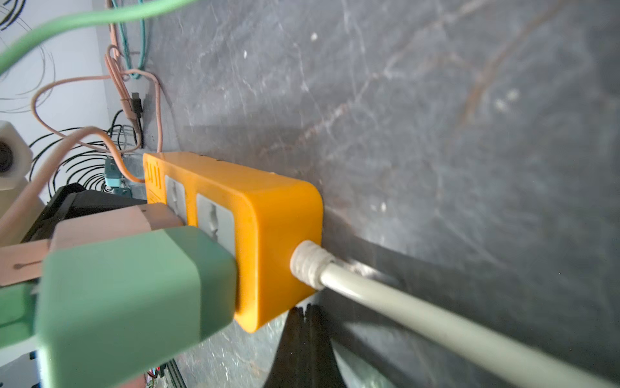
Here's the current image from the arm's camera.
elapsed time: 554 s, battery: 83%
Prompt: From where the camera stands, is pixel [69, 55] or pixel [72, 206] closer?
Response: pixel [72, 206]

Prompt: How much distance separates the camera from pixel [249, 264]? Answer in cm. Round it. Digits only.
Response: 7

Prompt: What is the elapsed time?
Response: The elapsed time is 554 s.

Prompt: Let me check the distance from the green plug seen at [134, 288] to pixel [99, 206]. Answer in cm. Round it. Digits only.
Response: 17

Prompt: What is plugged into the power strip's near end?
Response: A green plug or adapter

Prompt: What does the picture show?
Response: A close-up of an orange power strip with green and pink plugs on a grey marbled surface, with several cables in the background.

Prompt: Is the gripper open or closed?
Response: The dark fingers at the bottom edge look closed together.

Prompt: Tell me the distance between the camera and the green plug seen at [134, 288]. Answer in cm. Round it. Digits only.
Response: 6

